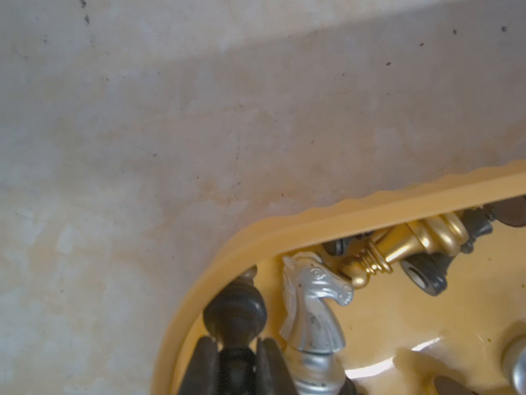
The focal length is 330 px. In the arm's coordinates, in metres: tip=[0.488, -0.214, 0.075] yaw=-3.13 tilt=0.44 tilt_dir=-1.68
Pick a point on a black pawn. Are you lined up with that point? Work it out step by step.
Black pawn: at (235, 312)
Going straight down, the gripper lands at: (224, 344)
Offset right in the image ≈ 0.004 m
Offset up in the image ≈ 0.008 m
Image right, in the arm's axes = (cos(yaw), sin(yaw)) = (cos(-3.13), sin(-3.13)) = (-1.000, -0.012)
Image up, in the arm's axes = (-sin(yaw), cos(yaw)) = (0.012, -1.000)
Move = offset right × image right + offset up × image up = 0.004 × (-1.000, -0.012) + 0.008 × (0.012, -1.000) = (-0.004, -0.008) m
New position = tip + move = (0.488, -0.214) + (-0.004, -0.008) = (0.484, -0.222) m
Length of the move = √((-0.004)² + (-0.008)²) = 0.009 m
Lined up (within 0.02 m)? 0.009 < 0.02, so yes
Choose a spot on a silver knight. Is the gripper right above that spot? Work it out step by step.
Silver knight: at (311, 310)
Going straight down, the gripper lands at: (224, 344)
Offset right in the image ≈ 0.039 m
Offset up in the image ≈ -0.010 m (measured parallel to the ground, though from here the point appears above the landing spot)
Image right, in the arm's axes = (cos(yaw), sin(yaw)) = (cos(-3.13), sin(-3.13)) = (-1.000, -0.012)
Image up, in the arm's axes = (-sin(yaw), cos(yaw)) = (0.012, -1.000)
Move = offset right × image right + offset up × image up = 0.039 × (-1.000, -0.012) + (-0.010) × (0.012, -1.000) = (-0.039, 0.010) m
New position = tip + move = (0.488, -0.214) + (-0.039, 0.010) = (0.449, -0.204) m
Length of the move = √((-0.039)² + 0.010²) = 0.040 m
Lined up (within 0.02 m)? 0.040 ≥ 0.02, so no
